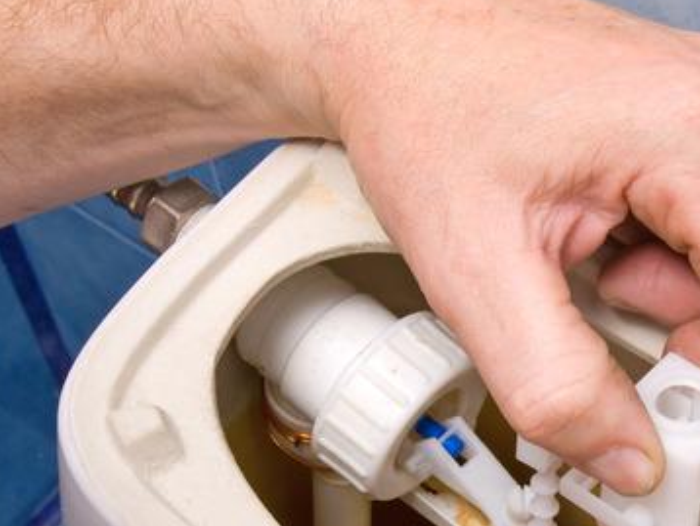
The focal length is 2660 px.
distance from camera to the point at x=229, y=8: 0.72 metres
depth reading for the brass fitting: 0.78 metres
depth to the point at x=699, y=143: 0.68 metres
the point at x=417, y=196 depth estimate: 0.69 metres
